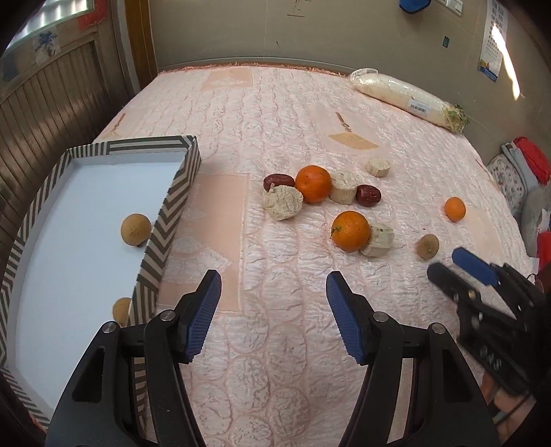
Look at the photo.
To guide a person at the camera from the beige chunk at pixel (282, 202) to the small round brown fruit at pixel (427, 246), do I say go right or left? Right
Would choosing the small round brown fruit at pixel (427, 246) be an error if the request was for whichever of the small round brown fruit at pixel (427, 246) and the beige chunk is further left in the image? Yes
